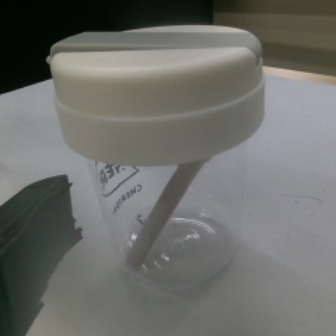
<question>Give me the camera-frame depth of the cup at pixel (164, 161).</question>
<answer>9.7 cm</answer>
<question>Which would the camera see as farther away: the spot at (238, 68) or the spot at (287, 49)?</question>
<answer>the spot at (287, 49)</answer>
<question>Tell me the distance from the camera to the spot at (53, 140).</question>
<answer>31.6 cm</answer>
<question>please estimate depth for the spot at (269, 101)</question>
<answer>35.2 cm</answer>
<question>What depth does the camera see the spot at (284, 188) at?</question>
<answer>21.8 cm</answer>
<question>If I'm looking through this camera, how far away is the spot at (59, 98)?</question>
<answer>10.5 cm</answer>
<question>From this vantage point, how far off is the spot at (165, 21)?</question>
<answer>117.1 cm</answer>
